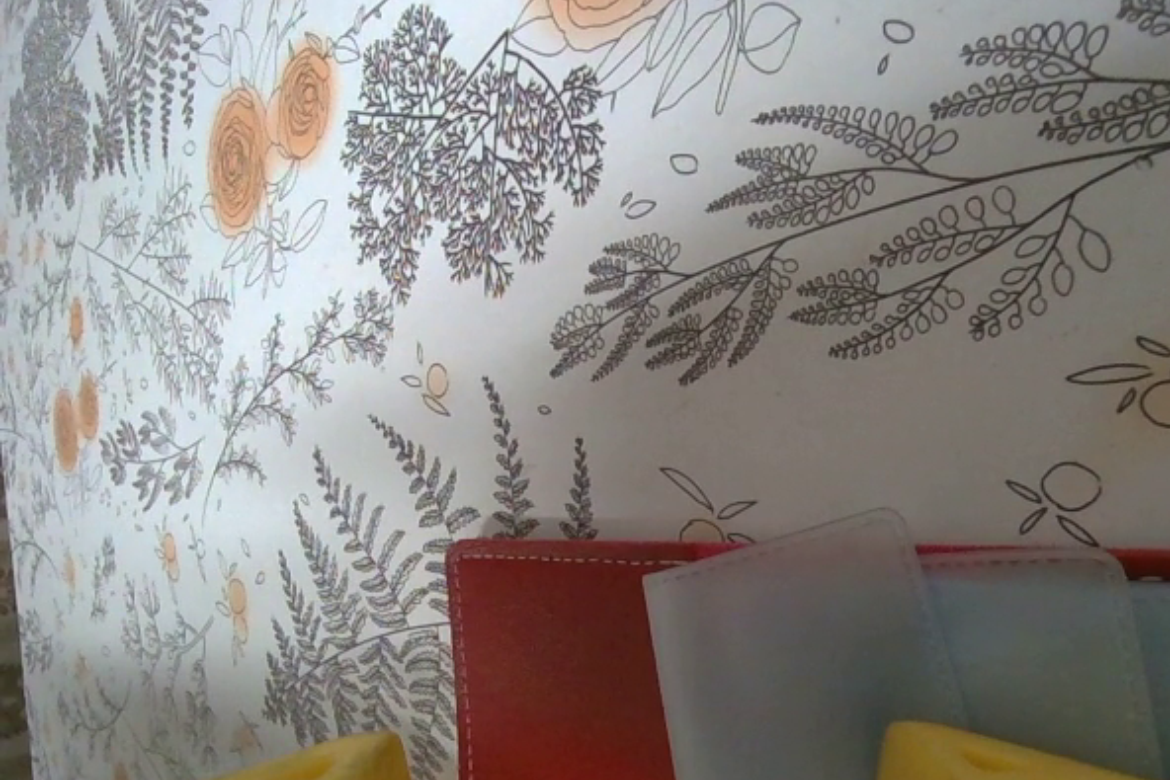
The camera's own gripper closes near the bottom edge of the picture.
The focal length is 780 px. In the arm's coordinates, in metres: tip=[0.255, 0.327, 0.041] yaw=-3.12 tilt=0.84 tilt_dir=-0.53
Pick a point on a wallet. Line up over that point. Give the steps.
Wallet: at (554, 727)
Going straight down, the gripper lands at: (703, 737)
Error right in the image ≈ -0.039 m
Error up in the image ≈ -0.011 m
Image right, in the arm's axes = (cos(yaw), sin(yaw)) = (cos(-3.12), sin(-3.12)) = (-1.000, -0.022)
Image up, in the arm's axes = (-sin(yaw), cos(yaw)) = (0.022, -1.000)
Move = error right × image right + error up × image up = -0.039 × (-1.000, -0.022) + (-0.011) × (0.022, -1.000) = (0.039, 0.012) m
Target = tip + move = (0.255, 0.327) + (0.039, 0.012) = (0.294, 0.339) m
Length of the move = √(0.039² + 0.012²) = 0.041 m
Lined up already (within 0.02 m)? 0.041 ≥ 0.02, so no
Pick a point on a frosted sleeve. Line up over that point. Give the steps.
Frosted sleeve: at (811, 727)
Going straight down, the gripper lands at: (703, 737)
Error right in the image ≈ 0.013 m
Error up in the image ≈ 0.002 m
Image right, in the arm's axes = (cos(yaw), sin(yaw)) = (cos(-3.12), sin(-3.12)) = (-1.000, -0.022)
Image up, in the arm's axes = (-sin(yaw), cos(yaw)) = (0.022, -1.000)
Move = error right × image right + error up × image up = 0.013 × (-1.000, -0.022) + 0.002 × (0.022, -1.000) = (-0.013, -0.002) m
Target = tip + move = (0.255, 0.327) + (-0.013, -0.002) = (0.242, 0.325) m
Length of the move = √((-0.013)² + (-0.002)²) = 0.013 m
Lined up already (within 0.02 m)? 0.013 < 0.02, so yes
